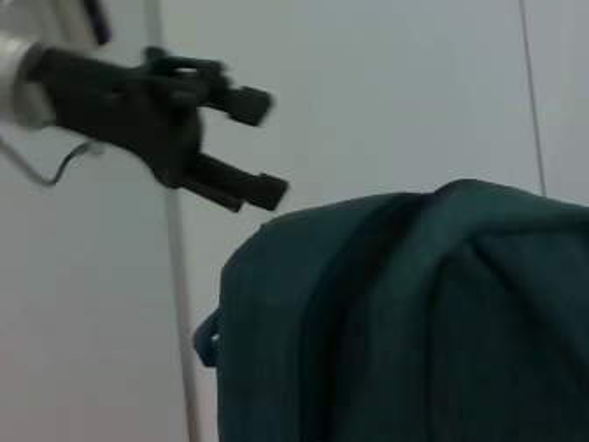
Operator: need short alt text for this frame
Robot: Robot gripper near dark teal fabric
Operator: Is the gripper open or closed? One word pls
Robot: Open
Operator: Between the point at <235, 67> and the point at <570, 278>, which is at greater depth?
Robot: the point at <235, 67>
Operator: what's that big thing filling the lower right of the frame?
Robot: It looks like a dark teal piece of fabric, draped or folded.
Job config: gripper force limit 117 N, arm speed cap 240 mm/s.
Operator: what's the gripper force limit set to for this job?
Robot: The gripper force limit is 117 N.
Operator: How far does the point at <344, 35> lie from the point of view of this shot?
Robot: 103.6 centimetres
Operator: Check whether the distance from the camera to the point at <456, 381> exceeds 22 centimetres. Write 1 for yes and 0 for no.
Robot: 1
